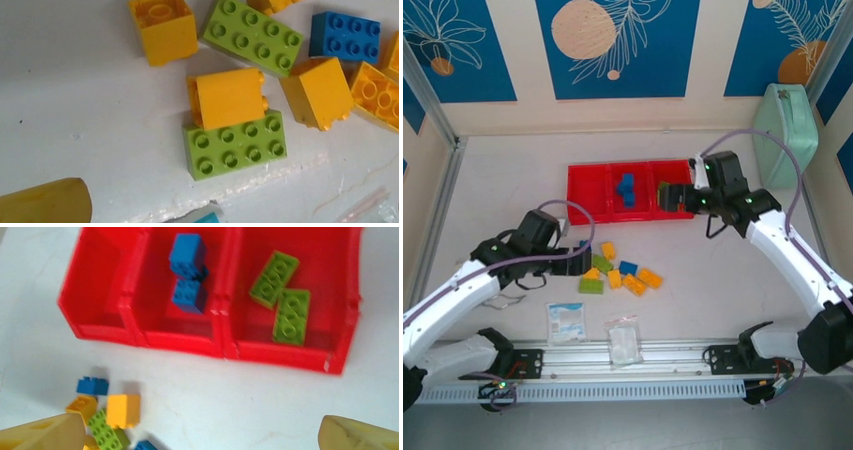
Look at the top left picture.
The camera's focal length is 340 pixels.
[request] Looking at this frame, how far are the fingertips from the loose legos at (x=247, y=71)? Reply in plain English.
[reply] Looks like 11.2 cm.
